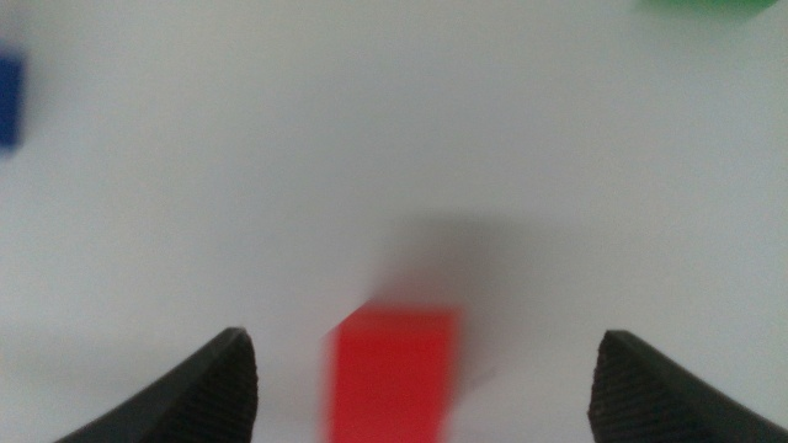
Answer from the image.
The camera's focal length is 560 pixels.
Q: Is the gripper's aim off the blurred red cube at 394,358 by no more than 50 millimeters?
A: nope
